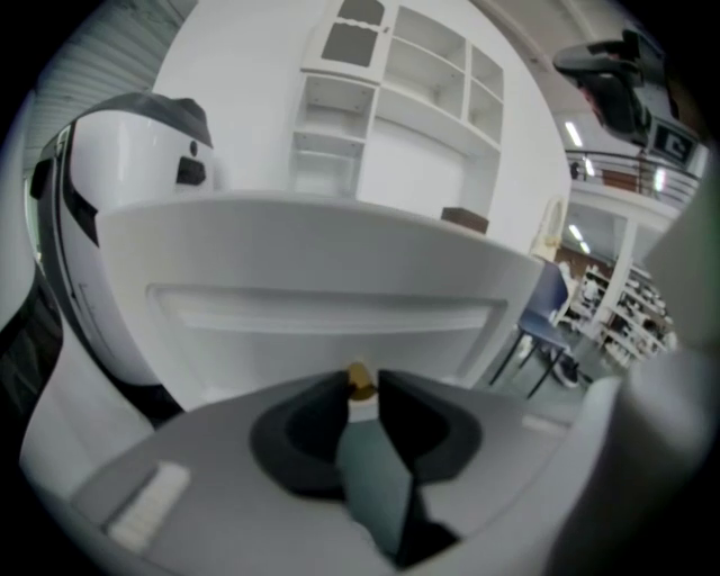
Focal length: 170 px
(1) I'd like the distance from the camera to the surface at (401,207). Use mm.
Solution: 848
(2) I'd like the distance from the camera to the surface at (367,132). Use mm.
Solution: 468
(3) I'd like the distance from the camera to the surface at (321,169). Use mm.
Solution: 684
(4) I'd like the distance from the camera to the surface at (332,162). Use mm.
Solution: 678
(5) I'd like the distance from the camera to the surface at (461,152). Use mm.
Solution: 749
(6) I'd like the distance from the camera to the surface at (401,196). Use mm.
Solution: 821
